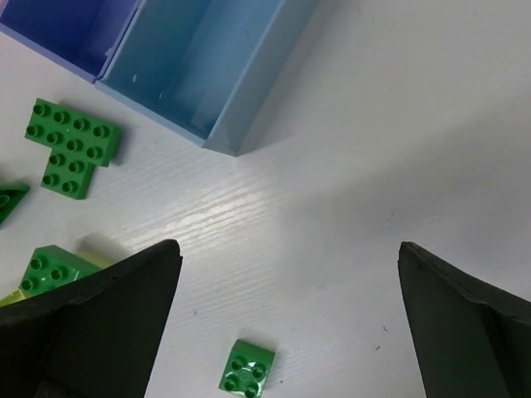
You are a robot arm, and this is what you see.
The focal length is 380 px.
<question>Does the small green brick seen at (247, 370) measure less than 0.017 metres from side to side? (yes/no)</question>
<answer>no</answer>
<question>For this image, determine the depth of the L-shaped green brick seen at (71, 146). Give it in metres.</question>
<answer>0.277 metres</answer>
